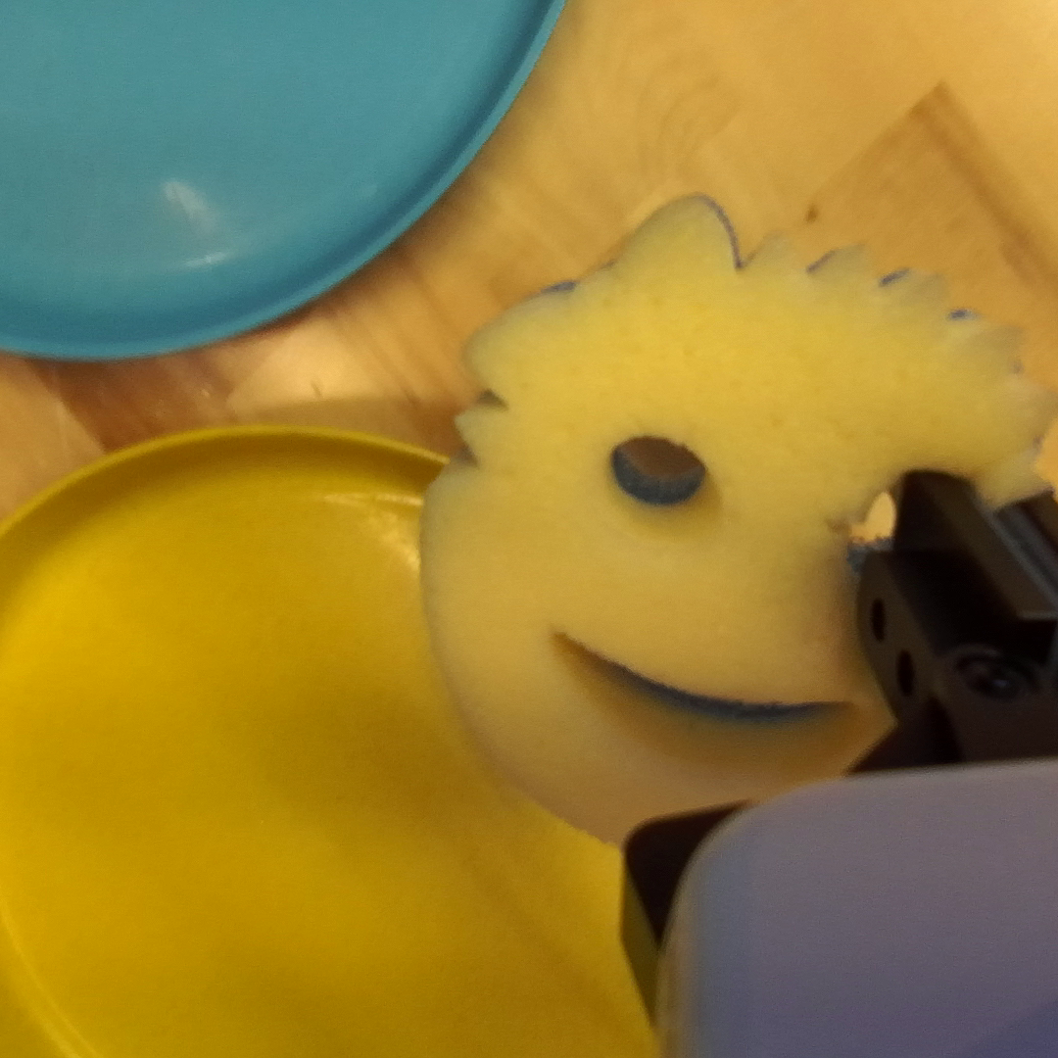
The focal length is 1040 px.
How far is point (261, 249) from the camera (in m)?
0.255
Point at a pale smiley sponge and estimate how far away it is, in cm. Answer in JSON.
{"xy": [723, 395], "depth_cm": 14.4}
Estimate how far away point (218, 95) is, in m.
0.248
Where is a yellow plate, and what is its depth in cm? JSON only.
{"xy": [227, 865], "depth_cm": 30.5}
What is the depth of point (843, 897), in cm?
6.9
